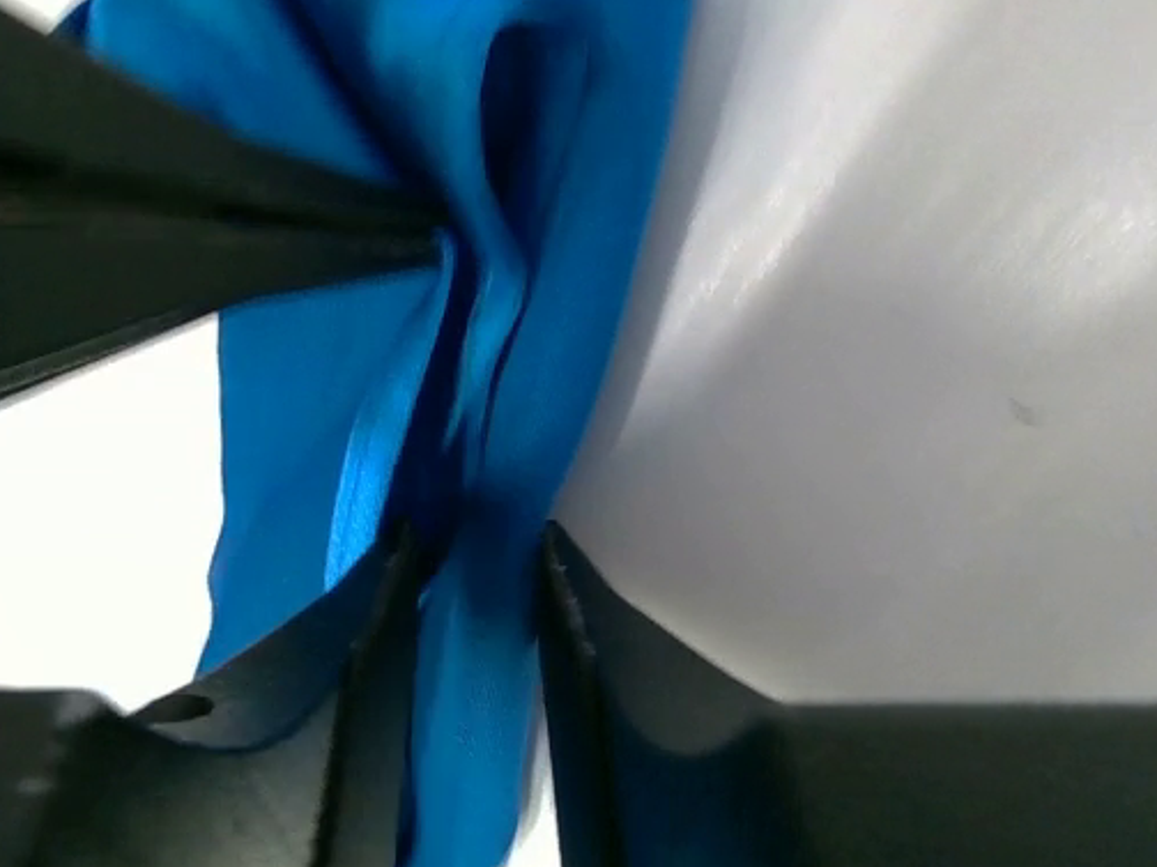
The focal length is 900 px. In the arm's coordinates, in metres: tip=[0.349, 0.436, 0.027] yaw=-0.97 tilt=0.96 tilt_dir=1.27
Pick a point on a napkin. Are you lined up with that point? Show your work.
Napkin: pixel (417, 60)
Where the gripper would land if it went straight down: (471, 535)
Gap right in the picture ≈ 0.010 m (as if seen from straight overhead; perspective puts the point's pixel left of the landing spot)
Gap up in the picture ≈ 0.069 m
Picture right, in the arm's axes = (cos(yaw), sin(yaw)) = (cos(-0.97), sin(-0.97)) = (0.565, -0.825)
Picture up, in the arm's axes = (-sin(yaw), cos(yaw)) = (0.825, 0.565)
Move = gap right × picture right + gap up × picture up = 0.010 × (0.565, -0.825) + 0.069 × (0.825, 0.565) = (0.063, 0.031) m
Target = tip + move = (0.349, 0.436) + (0.063, 0.031) = (0.412, 0.467) m
Length of the move = √(0.063² + 0.031²) = 0.070 m
Lined up (within 0.02 m)? 0.070 ≥ 0.02, so no
